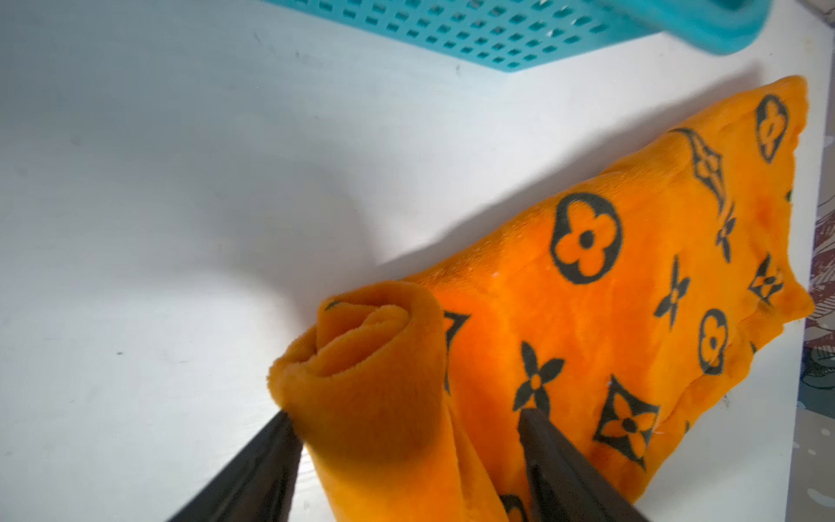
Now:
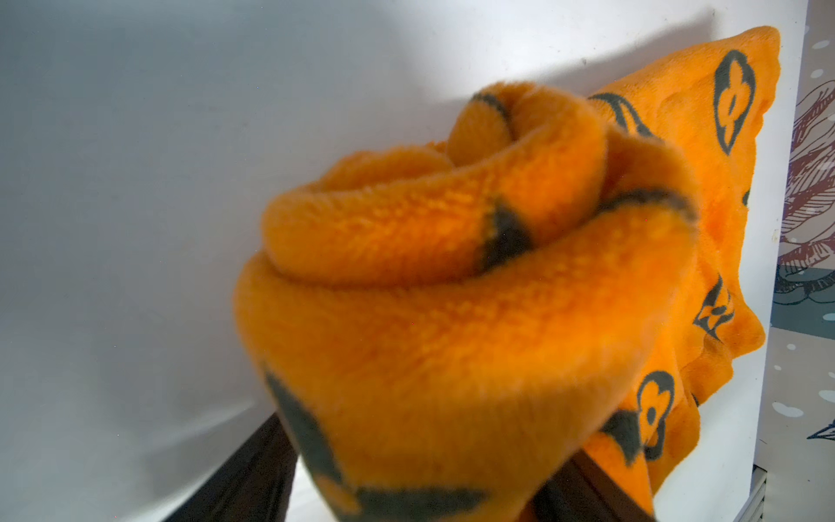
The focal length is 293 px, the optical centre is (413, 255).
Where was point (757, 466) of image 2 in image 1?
out of view
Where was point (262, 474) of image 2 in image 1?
on the gripper
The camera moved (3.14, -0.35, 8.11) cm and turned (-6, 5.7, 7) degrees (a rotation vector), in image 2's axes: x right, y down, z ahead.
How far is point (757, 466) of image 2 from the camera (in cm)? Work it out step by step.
Same point in image 1: out of view, so can't triangulate
Depth ≈ 46.4 cm
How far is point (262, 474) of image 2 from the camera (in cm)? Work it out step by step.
Same point in image 1: it moves with the camera, so can't triangulate
Depth ≈ 7.2 cm
